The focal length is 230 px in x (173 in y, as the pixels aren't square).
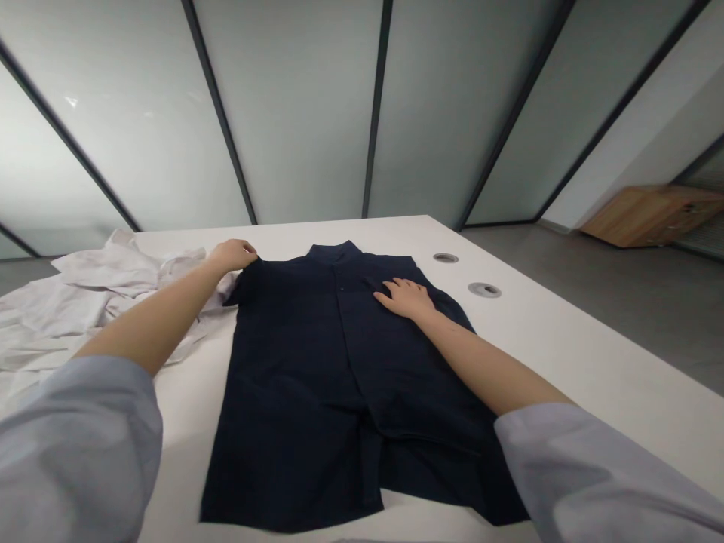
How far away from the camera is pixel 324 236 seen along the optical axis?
0.790 meters

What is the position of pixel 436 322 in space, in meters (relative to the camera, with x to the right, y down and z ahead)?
(0.128, 0.120, 0.443)

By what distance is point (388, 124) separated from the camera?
5.432ft

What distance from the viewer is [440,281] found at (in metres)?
0.622

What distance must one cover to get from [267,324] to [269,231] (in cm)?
54.0

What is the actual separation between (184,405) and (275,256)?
479 millimetres

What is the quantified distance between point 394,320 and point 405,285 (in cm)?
12.1

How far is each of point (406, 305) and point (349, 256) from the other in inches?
10.74

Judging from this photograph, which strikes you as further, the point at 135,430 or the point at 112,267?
the point at 112,267

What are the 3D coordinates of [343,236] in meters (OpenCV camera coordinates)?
(-0.065, -0.160, 0.804)

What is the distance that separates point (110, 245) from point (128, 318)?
381mm

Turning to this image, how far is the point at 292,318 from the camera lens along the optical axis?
461mm

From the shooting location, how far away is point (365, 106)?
1.521 meters

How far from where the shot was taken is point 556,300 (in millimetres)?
596

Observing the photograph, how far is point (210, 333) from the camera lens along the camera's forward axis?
414mm

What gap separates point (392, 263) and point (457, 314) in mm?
234

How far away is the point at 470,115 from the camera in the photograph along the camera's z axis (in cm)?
171.8

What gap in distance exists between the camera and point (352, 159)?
5.804 ft

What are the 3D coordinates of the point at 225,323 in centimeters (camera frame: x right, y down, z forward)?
(-28.1, 14.2, 44.2)
